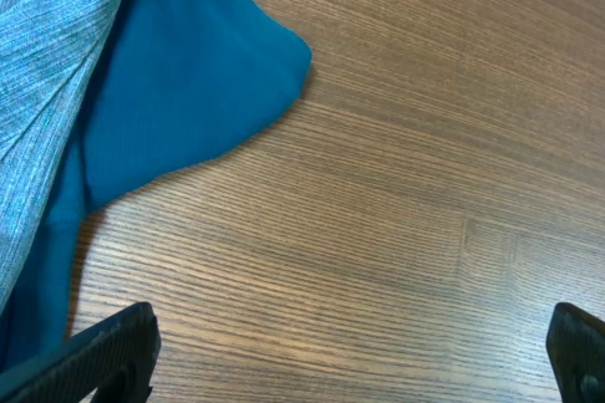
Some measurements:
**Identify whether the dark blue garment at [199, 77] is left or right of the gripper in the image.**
left

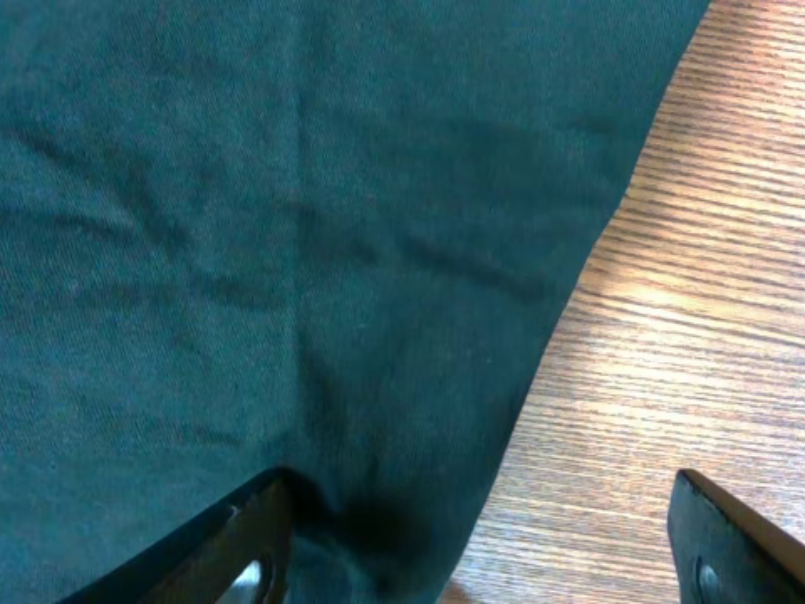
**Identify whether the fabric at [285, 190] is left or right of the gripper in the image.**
left

